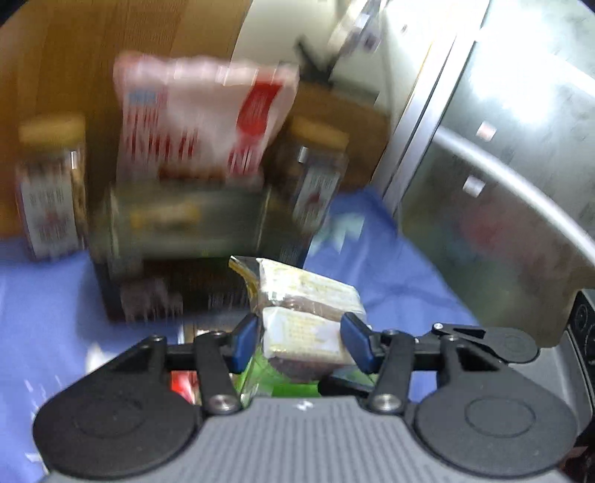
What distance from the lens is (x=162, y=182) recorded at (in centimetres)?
28.2

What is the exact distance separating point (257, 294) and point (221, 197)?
185 millimetres

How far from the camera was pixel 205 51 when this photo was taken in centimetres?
26.5

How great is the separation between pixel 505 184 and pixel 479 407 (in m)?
0.506

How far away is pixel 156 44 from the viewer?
0.222m

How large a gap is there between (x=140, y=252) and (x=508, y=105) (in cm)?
60.3

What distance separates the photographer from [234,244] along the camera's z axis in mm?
225

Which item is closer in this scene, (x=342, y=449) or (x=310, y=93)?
(x=342, y=449)

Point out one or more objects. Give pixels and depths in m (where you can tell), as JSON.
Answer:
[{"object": "dark open tin", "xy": [185, 237]}, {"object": "pink bag", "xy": [200, 123], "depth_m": 0.272}, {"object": "blue cloth", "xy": [391, 268], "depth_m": 0.422}, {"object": "white snack pack", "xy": [308, 327], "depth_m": 0.136}]

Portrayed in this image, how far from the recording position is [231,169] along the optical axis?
1.025 feet

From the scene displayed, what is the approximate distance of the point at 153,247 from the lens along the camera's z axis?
0.609 ft

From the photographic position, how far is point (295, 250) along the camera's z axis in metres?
0.255

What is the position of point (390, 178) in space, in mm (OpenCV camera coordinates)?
(195, -173, 589)

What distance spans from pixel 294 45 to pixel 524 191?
455 millimetres

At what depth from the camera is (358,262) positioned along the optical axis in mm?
380

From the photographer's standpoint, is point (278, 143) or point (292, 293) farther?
point (278, 143)

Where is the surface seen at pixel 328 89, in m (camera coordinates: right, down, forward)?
(0.038, -0.270, 0.392)

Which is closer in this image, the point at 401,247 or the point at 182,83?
the point at 182,83
